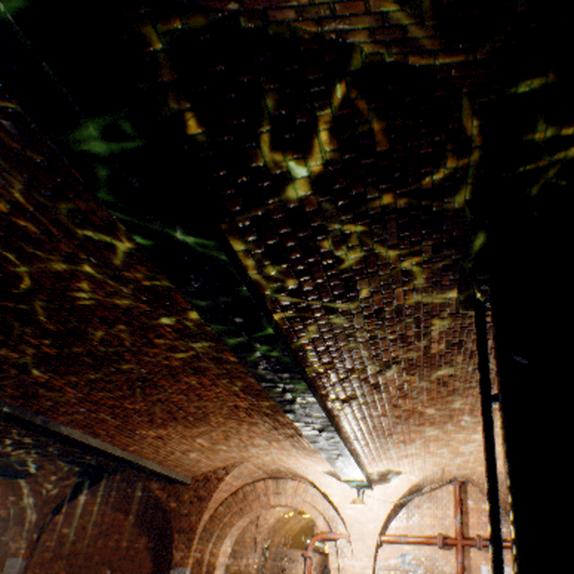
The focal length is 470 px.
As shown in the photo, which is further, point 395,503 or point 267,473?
point 267,473

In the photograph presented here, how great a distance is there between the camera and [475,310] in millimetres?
4156

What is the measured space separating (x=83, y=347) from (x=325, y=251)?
4211mm

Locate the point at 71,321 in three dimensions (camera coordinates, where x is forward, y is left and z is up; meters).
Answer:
(5.95, 2.42, -0.44)

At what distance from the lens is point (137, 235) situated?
11.3 ft

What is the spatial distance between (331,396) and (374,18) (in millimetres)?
4888

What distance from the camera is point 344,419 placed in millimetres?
7153

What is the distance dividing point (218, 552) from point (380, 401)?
360 inches

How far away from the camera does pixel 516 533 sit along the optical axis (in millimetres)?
2250

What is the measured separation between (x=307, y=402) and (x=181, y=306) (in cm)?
228

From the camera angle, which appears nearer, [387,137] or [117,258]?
[387,137]

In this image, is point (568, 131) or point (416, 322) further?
point (416, 322)

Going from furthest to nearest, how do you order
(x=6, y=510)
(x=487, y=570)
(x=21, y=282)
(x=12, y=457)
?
1. (x=6, y=510)
2. (x=12, y=457)
3. (x=487, y=570)
4. (x=21, y=282)

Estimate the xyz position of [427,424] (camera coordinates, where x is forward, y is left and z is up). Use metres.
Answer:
(7.84, -2.48, -2.43)

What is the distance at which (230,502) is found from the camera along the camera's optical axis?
13.5 meters

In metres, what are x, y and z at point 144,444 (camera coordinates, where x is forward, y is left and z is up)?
(10.38, 2.92, -3.38)

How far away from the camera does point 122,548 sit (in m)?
13.8

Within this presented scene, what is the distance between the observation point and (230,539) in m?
13.5

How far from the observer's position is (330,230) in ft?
11.7

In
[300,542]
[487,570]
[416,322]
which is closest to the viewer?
[416,322]

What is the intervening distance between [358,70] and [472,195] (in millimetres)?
1256

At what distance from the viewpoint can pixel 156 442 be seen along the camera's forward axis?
10.4m

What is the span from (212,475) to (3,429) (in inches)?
190
